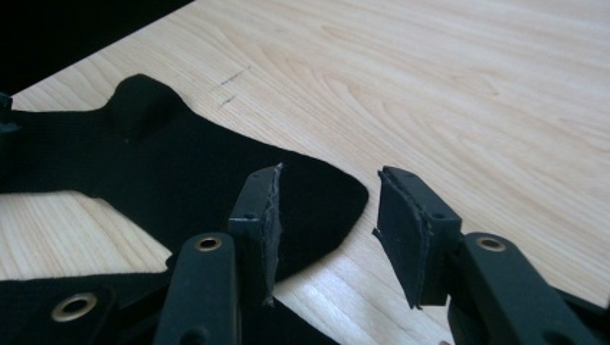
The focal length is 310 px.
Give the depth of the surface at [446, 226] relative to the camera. Around 6.9 centimeters.
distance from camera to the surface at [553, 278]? Around 13.5 centimeters.
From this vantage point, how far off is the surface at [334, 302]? 14.0 centimeters from the camera.
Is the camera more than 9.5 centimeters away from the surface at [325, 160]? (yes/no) yes
